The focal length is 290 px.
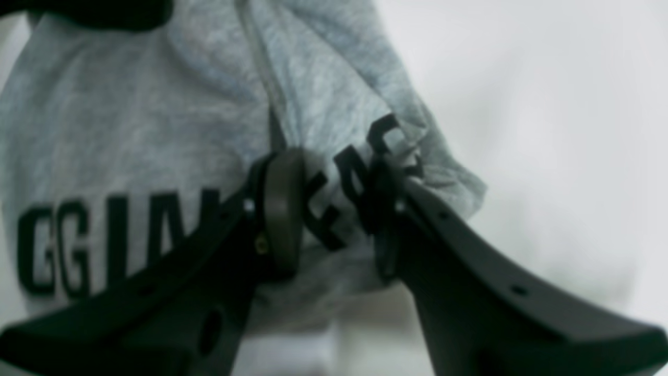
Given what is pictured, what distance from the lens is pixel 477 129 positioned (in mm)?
121

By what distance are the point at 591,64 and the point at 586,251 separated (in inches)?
3.09

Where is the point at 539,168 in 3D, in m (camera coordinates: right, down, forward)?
(0.083, -0.008, 0.115)

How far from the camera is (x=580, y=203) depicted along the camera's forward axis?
0.110 metres

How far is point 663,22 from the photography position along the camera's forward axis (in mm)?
119

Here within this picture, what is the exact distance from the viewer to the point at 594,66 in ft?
0.390

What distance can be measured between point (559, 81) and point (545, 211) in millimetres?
56

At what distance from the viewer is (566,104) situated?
0.117 m

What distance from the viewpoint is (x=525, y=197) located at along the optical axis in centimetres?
11.4

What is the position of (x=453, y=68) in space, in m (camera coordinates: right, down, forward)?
(0.052, -0.053, 0.126)

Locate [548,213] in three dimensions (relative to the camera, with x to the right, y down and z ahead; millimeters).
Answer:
(84, 10, 112)

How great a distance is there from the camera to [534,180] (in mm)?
114

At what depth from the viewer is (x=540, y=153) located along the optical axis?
0.116 meters

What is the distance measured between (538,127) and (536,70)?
0.026 metres

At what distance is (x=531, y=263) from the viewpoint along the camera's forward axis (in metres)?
0.109
